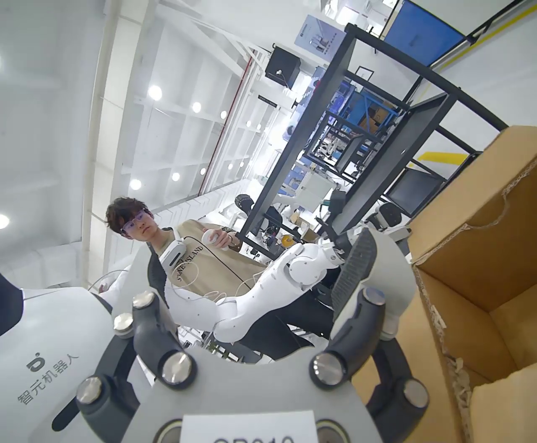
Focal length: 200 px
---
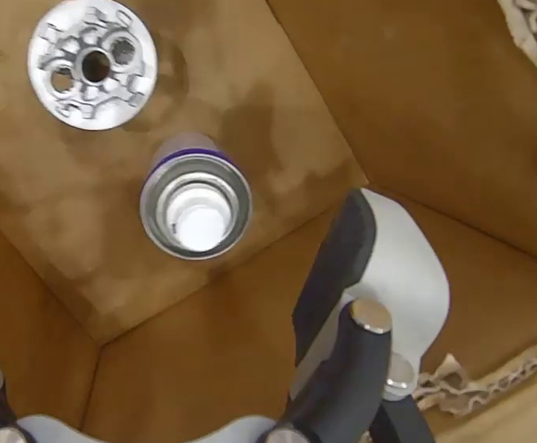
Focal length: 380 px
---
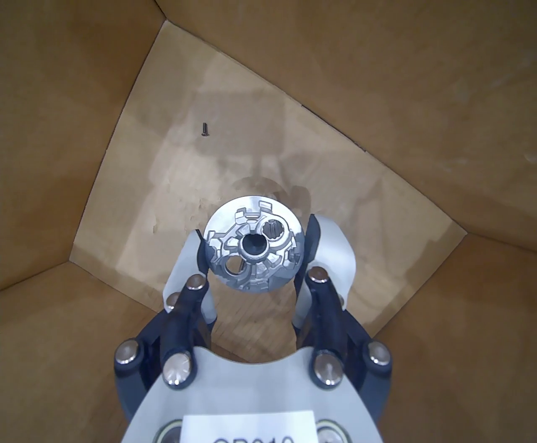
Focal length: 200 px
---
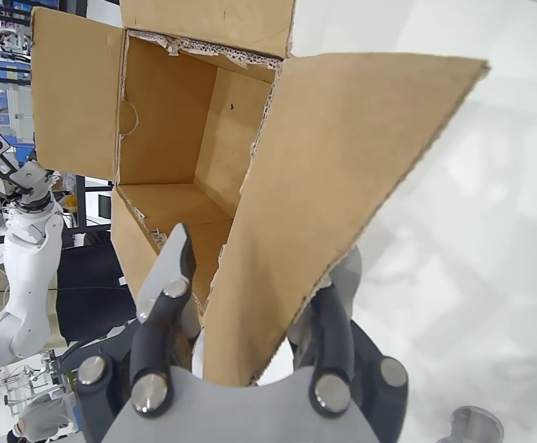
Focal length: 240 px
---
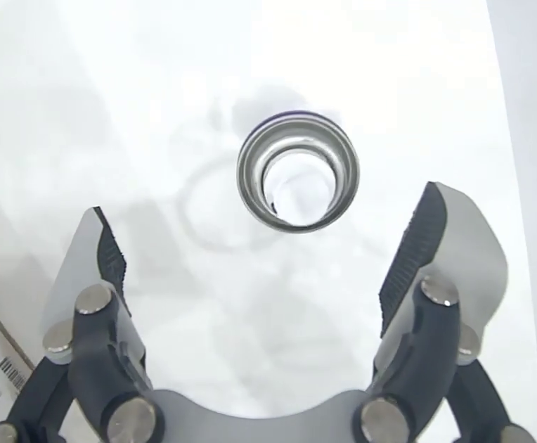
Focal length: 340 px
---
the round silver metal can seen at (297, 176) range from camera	0.213 m.
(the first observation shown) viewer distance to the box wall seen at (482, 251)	0.249 m.
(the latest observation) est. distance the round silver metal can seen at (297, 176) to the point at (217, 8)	0.109 m.
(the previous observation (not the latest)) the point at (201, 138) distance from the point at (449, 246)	0.425 m.
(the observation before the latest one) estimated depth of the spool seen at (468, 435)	0.213 m.
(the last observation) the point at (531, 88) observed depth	0.701 m.
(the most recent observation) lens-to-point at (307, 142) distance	0.115 m.
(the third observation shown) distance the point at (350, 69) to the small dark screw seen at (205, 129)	0.107 m.
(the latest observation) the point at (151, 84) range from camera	0.193 m.
